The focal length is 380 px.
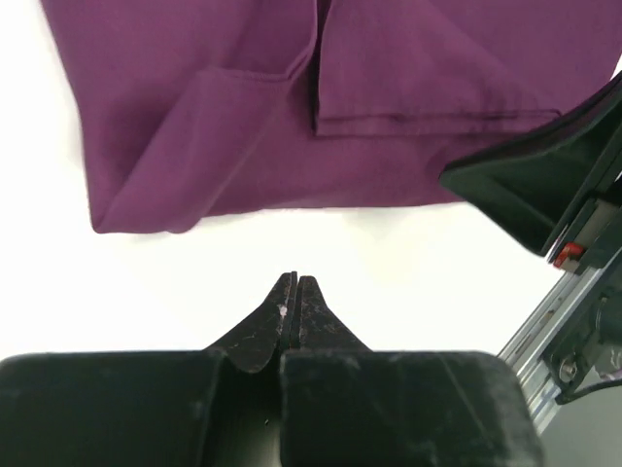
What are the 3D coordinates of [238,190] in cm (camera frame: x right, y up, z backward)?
(-4.3, 2.8, -21.9)

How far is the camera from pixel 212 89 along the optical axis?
187mm

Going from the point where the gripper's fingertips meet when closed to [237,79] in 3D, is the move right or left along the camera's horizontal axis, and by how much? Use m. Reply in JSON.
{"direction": "left", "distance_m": 0.032}

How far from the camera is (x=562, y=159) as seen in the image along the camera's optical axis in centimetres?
18.8

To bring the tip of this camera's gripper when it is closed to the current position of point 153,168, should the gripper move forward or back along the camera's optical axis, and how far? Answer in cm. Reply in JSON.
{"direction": "forward", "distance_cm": 3.7}

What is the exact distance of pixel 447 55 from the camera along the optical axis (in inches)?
10.40

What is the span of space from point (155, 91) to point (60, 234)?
0.323ft

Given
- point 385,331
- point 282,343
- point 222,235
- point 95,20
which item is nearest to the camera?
point 282,343

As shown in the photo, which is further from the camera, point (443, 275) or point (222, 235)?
point (443, 275)

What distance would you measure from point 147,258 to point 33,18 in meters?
0.140

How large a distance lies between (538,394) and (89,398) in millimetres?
499

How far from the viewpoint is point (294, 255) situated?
277 millimetres

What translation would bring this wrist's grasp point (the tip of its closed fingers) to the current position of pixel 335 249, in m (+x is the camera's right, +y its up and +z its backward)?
(0.023, 0.008, -0.141)

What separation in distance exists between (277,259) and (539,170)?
170 mm

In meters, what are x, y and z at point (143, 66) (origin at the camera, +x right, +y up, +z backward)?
(-0.086, 0.087, -0.191)

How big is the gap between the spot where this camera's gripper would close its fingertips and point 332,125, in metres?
0.118

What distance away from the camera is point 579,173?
0.185 metres

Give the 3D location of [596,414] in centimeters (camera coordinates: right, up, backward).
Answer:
(35.2, -21.9, -46.9)

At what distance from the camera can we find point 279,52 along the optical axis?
8.17 inches

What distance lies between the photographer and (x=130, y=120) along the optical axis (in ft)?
0.633

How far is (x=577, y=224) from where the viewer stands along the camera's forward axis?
185 millimetres

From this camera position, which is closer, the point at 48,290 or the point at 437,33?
the point at 48,290

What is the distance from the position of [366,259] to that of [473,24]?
19.9 cm

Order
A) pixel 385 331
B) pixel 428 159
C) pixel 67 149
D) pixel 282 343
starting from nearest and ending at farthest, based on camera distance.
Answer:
pixel 282 343 → pixel 67 149 → pixel 428 159 → pixel 385 331

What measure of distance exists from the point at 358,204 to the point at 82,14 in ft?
0.631

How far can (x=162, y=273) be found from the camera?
24.0 cm

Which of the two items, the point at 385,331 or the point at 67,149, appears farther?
the point at 385,331
